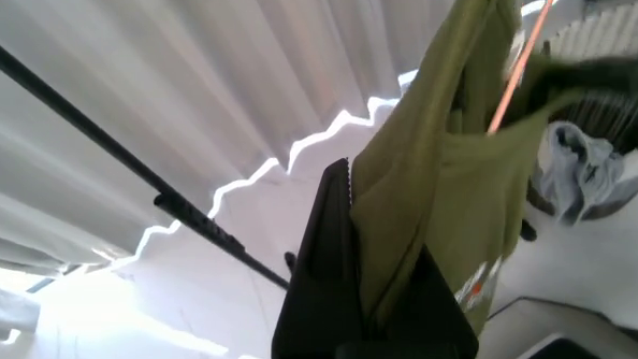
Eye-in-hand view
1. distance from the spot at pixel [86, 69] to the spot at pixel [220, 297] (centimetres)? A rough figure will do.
It's about 88 centimetres.
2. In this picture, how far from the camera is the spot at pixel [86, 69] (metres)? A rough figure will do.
That's 1.01 metres.
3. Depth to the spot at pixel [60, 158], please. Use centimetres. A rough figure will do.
I'd estimate 115 centimetres.
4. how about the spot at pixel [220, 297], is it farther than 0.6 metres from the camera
yes
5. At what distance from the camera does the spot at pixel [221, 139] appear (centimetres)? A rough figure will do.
Its depth is about 138 centimetres.
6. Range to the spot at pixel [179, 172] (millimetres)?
It's 1389 millimetres away.
